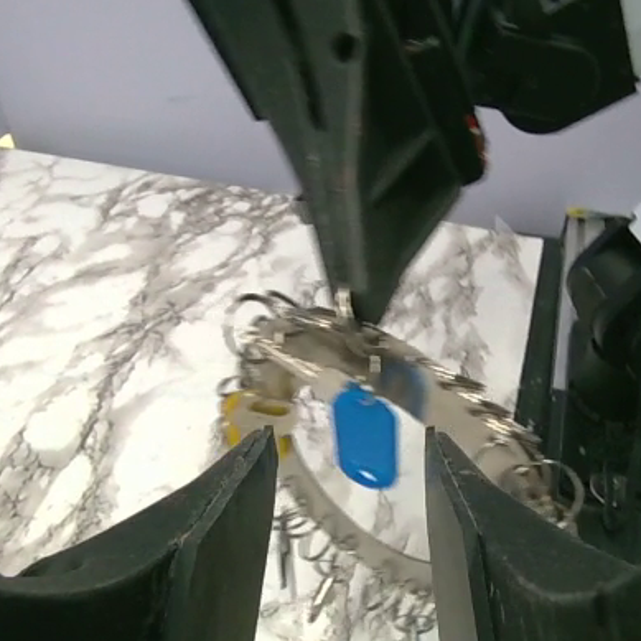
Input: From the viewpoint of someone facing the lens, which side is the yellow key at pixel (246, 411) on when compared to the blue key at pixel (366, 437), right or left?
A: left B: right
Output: B
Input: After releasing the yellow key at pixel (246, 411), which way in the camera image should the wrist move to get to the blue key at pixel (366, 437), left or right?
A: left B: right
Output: B
